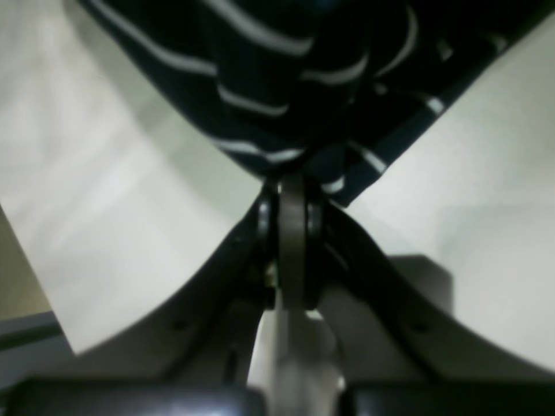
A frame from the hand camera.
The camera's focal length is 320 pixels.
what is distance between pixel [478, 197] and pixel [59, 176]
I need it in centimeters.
20.0 centimeters
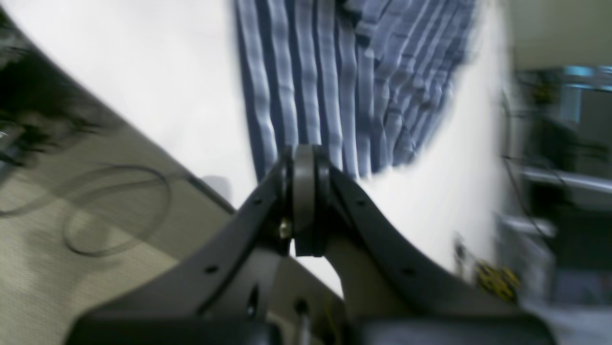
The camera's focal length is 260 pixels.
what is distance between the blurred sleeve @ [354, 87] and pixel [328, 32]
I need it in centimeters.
5.8 centimeters
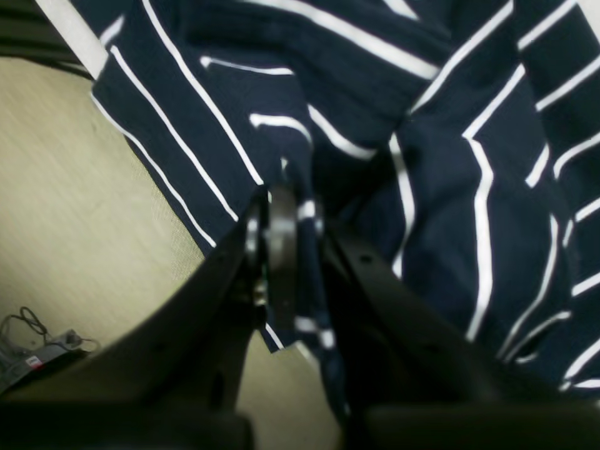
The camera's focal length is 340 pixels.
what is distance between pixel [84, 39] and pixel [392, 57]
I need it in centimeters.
15.2 centimeters
